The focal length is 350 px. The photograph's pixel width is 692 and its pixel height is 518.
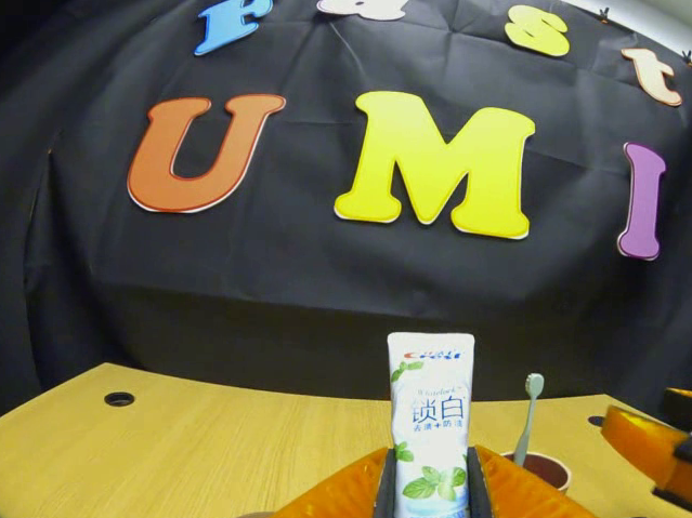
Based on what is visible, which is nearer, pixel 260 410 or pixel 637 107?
pixel 260 410

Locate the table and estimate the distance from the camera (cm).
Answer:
(178,453), 31.9 cm

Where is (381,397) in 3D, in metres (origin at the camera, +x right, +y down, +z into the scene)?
(0.053, 0.267, 0.546)

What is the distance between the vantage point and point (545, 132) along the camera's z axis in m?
0.585

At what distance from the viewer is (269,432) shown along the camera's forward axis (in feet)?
1.335

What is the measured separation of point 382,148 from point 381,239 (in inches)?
7.25

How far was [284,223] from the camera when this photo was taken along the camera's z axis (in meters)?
0.561

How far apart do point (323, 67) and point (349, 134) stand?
202 millimetres

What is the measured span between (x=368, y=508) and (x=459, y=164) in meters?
0.600

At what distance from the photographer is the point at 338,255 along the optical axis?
556 mm

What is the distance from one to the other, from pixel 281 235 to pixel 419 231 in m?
0.226

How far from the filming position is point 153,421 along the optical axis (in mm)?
385

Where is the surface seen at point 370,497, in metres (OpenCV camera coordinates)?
(0.003, 0.085, 0.086)

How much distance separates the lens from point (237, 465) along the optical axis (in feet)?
1.043

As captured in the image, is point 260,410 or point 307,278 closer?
point 260,410

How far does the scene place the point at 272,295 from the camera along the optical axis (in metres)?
0.547

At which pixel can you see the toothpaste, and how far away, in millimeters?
(430, 453), 104 millimeters

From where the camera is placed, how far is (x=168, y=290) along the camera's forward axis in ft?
1.784
